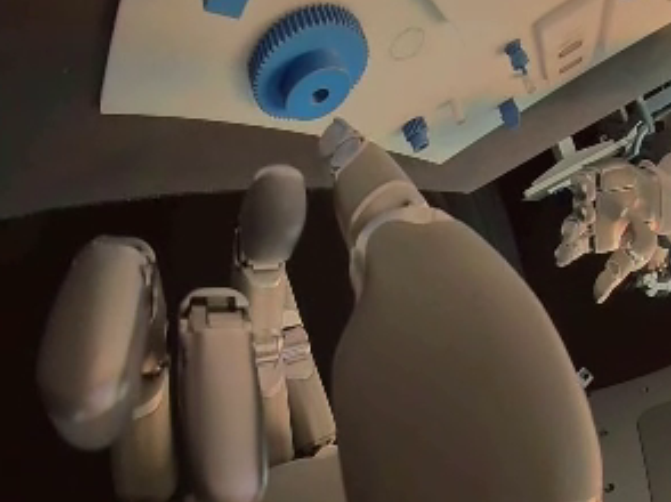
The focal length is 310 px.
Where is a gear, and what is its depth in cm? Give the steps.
Pixel: (309, 60)
Endpoints: (308, 5), (308, 119)
Size in the image = 119 - 5 = 114 px
Physical size: about 4.5 cm
Distance from the camera = focal length * physical size / size in the image = 310 * 4.5 / 114 = 12.2 cm
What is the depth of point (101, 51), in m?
0.090
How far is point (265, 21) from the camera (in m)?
0.113
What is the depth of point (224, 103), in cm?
15.1
